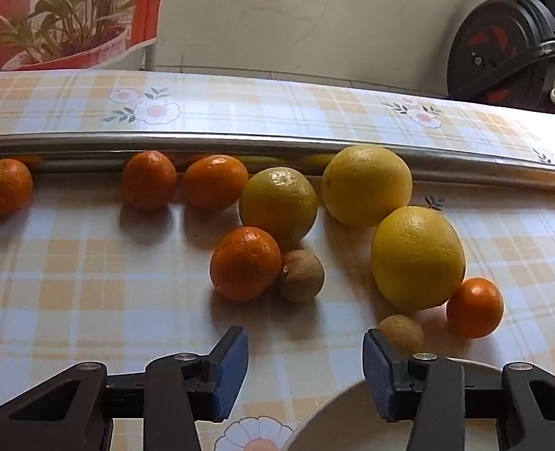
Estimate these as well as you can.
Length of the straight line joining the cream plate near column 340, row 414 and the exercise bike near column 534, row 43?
47.9 inches.

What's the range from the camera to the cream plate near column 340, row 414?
7.1 inches.

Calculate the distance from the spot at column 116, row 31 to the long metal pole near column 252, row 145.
33.4 inches.

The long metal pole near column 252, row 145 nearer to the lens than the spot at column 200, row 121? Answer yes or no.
Yes.

